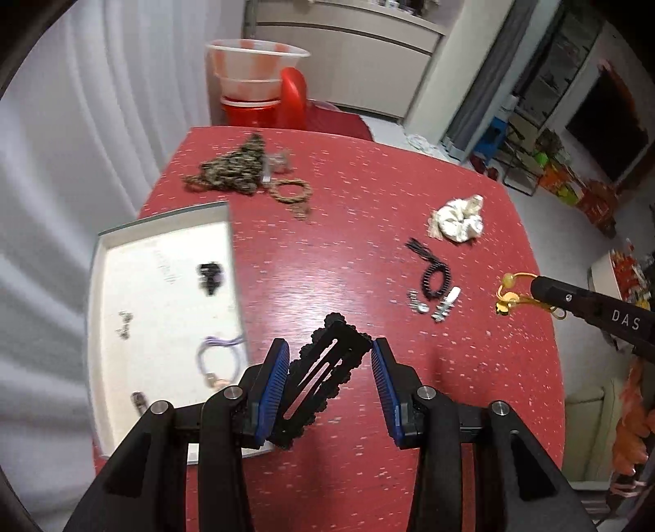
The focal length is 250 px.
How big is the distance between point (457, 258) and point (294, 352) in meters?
0.287

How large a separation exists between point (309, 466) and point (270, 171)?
41.3 cm

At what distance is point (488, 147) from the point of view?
1.505 m

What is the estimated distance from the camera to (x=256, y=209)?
33.8cm

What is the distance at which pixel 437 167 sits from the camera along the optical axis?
0.475 m

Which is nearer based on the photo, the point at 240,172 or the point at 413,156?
the point at 240,172

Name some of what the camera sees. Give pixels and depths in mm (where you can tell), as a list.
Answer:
- black coil hair tie (437,277)
- red speckled desk (367,212): 371 mm
- cream scrunchie (458,216): 381 mm
- yellow beaded hair tie (509,296)
- braided bracelet (290,193)
- black scalloped hair clip (323,371)

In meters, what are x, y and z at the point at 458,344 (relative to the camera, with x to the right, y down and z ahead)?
(0.174, 0.088, 0.303)

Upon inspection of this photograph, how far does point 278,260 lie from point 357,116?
37.57 inches

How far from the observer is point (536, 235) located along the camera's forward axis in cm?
139.9

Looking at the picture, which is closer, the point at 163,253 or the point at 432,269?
the point at 163,253

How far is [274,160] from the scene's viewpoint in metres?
0.358

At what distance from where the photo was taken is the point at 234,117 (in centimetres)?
95.0

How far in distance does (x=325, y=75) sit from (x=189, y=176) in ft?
4.837

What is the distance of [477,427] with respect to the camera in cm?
6.3

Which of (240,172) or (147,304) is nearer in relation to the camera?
(147,304)

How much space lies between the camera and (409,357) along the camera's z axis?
284 mm

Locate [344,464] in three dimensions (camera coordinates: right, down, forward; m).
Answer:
(0.015, 0.198, 0.219)
